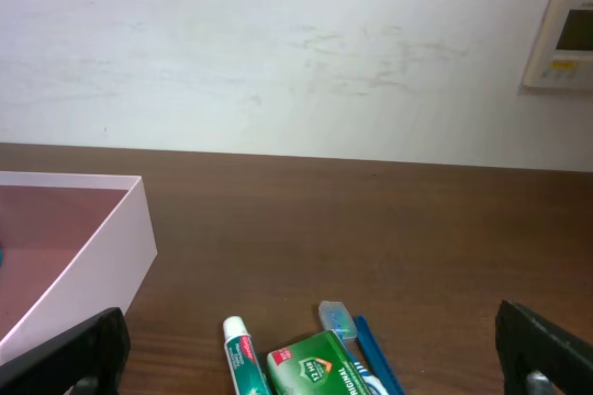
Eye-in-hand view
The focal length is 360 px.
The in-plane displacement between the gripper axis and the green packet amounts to zero inches to the right and five inches down.
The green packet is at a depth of nine inches.
